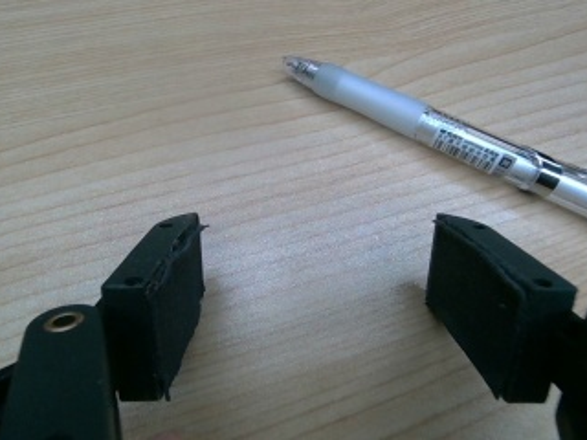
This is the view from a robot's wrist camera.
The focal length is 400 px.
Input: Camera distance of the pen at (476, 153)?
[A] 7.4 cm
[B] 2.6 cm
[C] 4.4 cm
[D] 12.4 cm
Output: [D] 12.4 cm
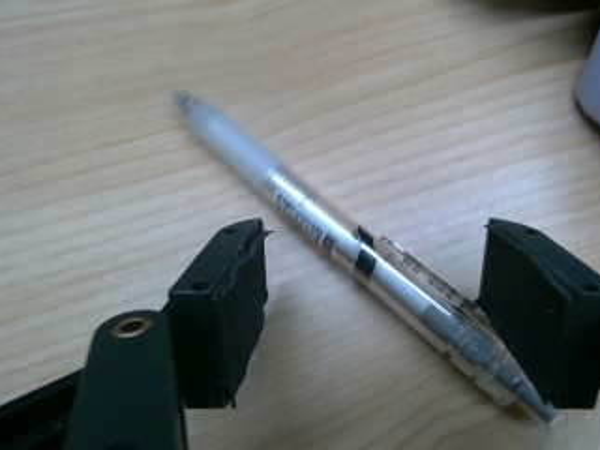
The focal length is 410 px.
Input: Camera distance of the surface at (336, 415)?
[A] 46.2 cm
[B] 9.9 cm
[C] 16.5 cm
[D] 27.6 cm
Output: [B] 9.9 cm
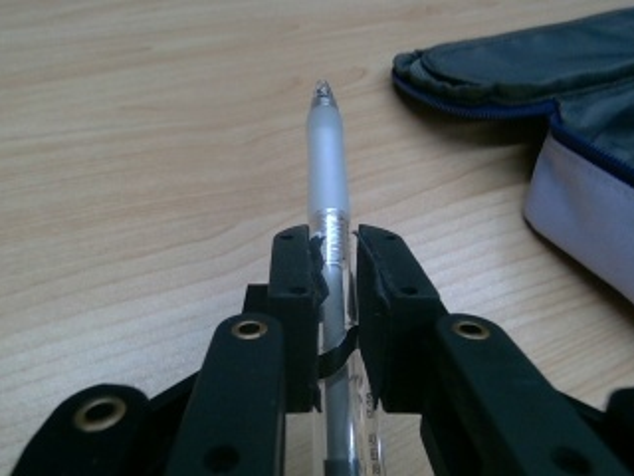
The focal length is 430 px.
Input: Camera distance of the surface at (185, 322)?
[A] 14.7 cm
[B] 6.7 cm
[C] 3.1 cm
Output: [A] 14.7 cm
